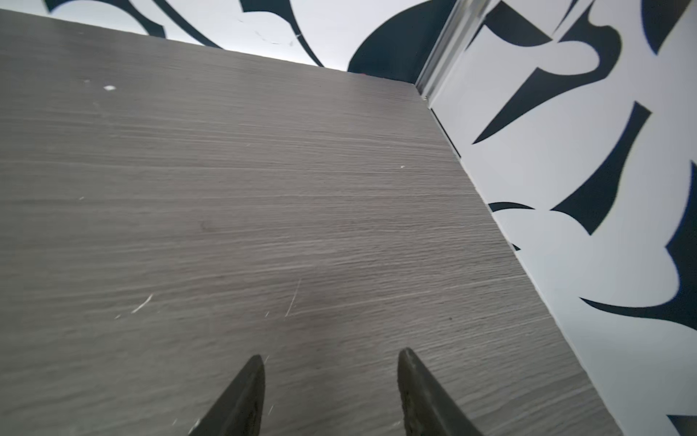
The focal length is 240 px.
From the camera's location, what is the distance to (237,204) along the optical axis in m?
0.203

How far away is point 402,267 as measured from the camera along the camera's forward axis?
0.215 meters

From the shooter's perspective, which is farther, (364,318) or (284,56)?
(284,56)

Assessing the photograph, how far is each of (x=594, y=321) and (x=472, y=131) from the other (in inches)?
10.42

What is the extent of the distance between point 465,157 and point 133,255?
0.424 meters

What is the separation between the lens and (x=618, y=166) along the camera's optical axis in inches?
9.00

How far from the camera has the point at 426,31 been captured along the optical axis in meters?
0.399

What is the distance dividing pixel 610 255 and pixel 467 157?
8.08 inches

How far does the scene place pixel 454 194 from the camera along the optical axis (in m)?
0.295

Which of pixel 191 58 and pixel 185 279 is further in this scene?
pixel 191 58

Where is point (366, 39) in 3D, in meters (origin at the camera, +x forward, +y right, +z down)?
(0.388, 0.043, -0.263)

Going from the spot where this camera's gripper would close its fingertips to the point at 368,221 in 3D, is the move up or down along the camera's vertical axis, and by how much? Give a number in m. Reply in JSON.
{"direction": "up", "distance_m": 0.046}

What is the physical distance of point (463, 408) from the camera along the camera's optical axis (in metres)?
0.165

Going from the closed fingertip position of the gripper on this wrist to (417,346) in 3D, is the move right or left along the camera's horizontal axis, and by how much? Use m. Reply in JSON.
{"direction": "right", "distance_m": 0.059}

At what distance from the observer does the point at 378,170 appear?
28.1 centimetres

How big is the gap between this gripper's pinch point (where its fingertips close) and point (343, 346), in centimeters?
7.7

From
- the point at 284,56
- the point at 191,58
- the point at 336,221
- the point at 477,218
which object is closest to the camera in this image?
the point at 336,221

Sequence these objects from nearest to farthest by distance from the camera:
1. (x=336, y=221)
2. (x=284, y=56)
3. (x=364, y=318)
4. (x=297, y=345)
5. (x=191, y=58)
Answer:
(x=297, y=345) → (x=364, y=318) → (x=336, y=221) → (x=191, y=58) → (x=284, y=56)

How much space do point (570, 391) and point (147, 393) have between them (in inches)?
11.69

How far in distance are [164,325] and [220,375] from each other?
44mm

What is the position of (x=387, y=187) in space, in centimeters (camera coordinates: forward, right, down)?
(26.9, 5.3, -3.0)

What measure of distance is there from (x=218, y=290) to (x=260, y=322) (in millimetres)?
35

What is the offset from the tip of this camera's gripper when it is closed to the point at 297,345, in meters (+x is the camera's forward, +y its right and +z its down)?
(0.063, -0.026, 0.027)

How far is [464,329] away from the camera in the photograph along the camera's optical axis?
0.200 meters

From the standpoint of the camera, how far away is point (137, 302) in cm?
14.7

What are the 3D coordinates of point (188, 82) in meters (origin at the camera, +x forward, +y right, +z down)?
(0.276, -0.170, -0.142)

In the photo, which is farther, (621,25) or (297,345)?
(621,25)
